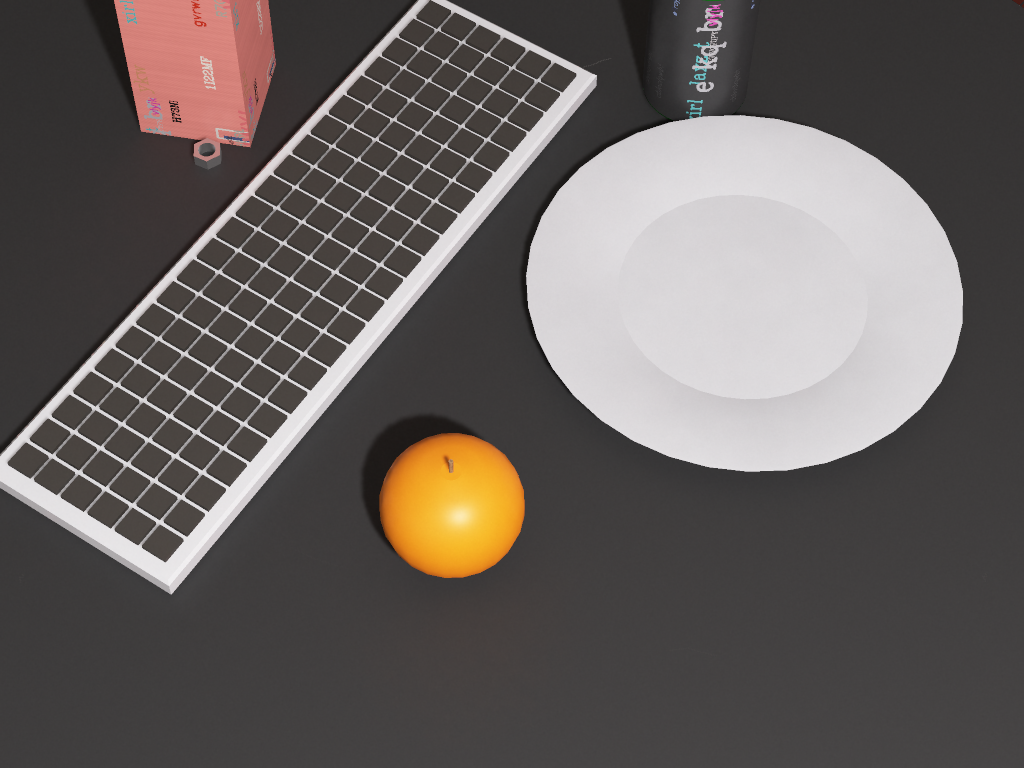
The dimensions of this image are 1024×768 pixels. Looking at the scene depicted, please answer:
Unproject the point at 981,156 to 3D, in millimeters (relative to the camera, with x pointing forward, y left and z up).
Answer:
(1375, -292, 141)

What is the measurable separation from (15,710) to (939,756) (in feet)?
1.59

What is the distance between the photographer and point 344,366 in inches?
49.99

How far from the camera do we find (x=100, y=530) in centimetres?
121.0

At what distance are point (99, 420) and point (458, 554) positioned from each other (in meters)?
0.23

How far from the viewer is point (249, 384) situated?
1.26 m

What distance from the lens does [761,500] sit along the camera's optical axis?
124.0cm

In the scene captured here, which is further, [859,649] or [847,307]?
[847,307]

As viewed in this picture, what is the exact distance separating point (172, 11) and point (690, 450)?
39.1 cm

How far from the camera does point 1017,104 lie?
139.8 cm

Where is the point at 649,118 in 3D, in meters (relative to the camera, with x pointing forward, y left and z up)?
(1.390, -0.086, 0.167)

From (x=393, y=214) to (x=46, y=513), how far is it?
27.4cm

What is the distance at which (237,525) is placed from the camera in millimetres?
1228

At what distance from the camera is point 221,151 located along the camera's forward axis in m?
1.37

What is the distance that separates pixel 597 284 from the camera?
1.31 metres

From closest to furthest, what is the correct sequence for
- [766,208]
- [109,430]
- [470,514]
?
1. [470,514]
2. [109,430]
3. [766,208]
